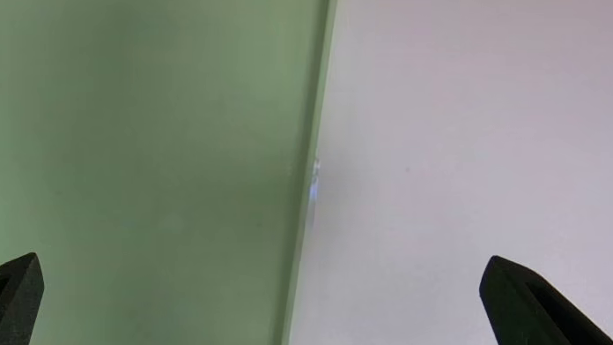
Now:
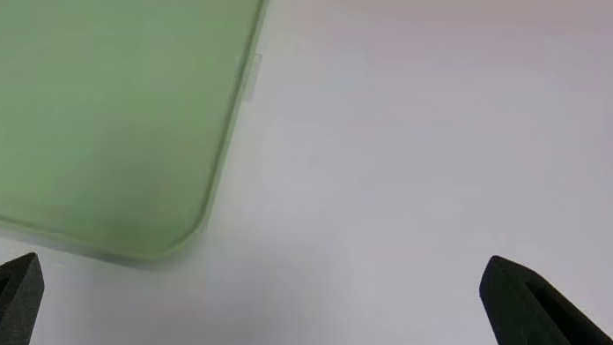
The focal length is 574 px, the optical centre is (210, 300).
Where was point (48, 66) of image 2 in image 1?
[46, 206]
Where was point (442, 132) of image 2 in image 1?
[565, 247]
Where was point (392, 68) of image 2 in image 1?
[495, 160]
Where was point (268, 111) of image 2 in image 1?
[334, 240]
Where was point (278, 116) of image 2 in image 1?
[348, 246]
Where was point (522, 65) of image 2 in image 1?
out of view
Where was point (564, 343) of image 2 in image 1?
on the gripper
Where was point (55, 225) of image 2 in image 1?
out of view
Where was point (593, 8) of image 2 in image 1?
out of view
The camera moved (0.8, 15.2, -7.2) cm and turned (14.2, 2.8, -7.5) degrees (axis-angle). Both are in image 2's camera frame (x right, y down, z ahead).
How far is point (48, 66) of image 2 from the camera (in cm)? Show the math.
Same point in image 1: (46, 206)
Lens distortion: small
With the camera's turn undone = (46, 206) rotated by (-14.2, -2.8, 7.5) degrees = (22, 326)
Shift in y = 326 - 66 = 260 px
Pixels from centre = 326 - 300 = 26 px
Depth = (focal length · move down - pixels from centre · move ahead) / shift = (574 · 15.2 - 26 · (-7.2)) / 260 = (8724.8 - (-187.2)) / 260 = 8912 / 260 = 34.3 cm
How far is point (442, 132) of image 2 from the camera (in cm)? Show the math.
Same point in image 1: (565, 247)
Lens distortion: small
With the camera's turn undone = (565, 247) rotated by (-14.2, -2.8, 7.5) degrees = (528, 434)
Shift in y = 434 - 132 = 302 px
Pixels from centre = 434 - 300 = 134 px
Depth = (focal length · move down - pixels from centre · move ahead) / shift = (574 · 15.2 - 134 · (-7.2)) / 302 = (8724.8 - (-964.8)) / 302 = 9689.6 / 302 = 32.1 cm
